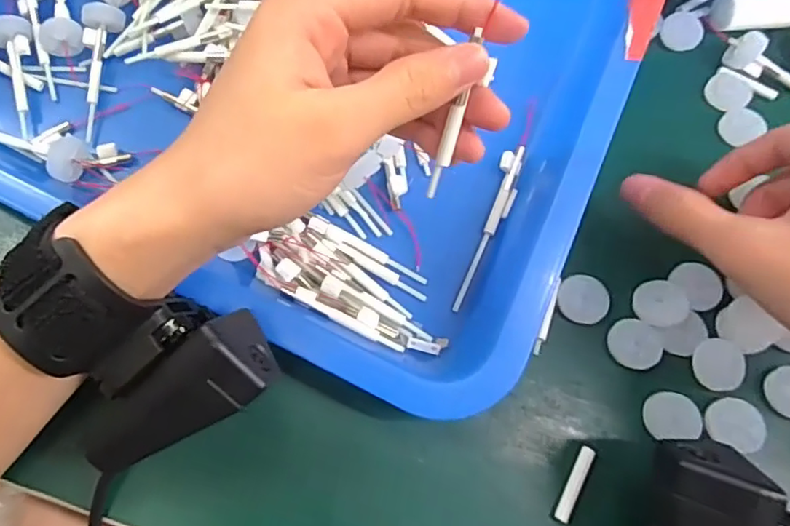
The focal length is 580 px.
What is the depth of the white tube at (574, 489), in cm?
23.4
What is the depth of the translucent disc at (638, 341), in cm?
25.4
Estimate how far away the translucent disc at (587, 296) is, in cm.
26.3
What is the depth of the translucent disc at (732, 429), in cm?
24.2
